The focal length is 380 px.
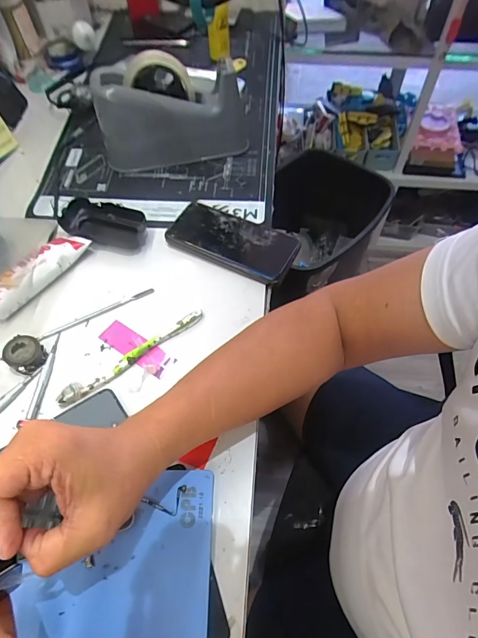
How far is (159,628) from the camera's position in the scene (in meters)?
0.266

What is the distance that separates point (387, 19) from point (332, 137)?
314 mm

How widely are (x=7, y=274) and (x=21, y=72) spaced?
534 millimetres

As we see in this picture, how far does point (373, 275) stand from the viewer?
1.230 ft

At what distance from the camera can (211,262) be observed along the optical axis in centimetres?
50.5

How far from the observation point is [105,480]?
9.06 inches

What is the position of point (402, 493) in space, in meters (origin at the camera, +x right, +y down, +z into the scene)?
(0.140, 0.153, 0.293)

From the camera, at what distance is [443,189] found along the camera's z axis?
1400 millimetres

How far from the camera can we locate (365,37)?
1295 mm

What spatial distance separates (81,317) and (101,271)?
72 mm

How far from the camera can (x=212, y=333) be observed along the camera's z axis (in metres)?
0.447

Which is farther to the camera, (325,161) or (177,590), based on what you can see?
(325,161)

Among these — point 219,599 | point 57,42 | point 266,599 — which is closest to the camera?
point 219,599

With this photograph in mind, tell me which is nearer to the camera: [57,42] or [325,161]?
[57,42]

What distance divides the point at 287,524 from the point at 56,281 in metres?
0.503

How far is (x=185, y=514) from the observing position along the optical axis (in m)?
0.316

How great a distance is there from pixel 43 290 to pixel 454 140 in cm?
138.9

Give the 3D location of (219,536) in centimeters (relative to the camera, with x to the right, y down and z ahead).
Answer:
(-1.8, 20.3, 31.1)

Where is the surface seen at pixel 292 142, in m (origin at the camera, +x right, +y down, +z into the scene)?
(0.179, -0.544, 1.399)

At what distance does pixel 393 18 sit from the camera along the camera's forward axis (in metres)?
1.300

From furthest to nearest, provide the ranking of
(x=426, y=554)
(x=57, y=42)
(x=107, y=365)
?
(x=57, y=42)
(x=107, y=365)
(x=426, y=554)

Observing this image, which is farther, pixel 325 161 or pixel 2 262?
pixel 325 161

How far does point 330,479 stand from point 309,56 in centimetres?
110.8
